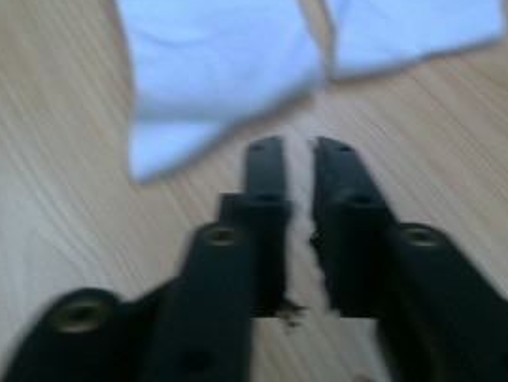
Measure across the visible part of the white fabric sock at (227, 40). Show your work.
True size ≈ 8.2 cm
Endpoints: (131, 53), (307, 30)
Apparent size = √((307 − 131)² + (53 − 30)²) = 177 px
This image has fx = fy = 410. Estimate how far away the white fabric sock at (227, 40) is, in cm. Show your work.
Depth = focal length × true size / apparent size = 410 × 8.2 / 177 = 19.0 cm
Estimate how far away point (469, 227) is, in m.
0.172
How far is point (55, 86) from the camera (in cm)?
18.4
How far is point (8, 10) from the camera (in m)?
0.199
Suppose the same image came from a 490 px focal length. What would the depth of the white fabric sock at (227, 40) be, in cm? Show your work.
Depth = focal length × true size / apparent size = 490 × 8.2 / 177 = 22.7 cm
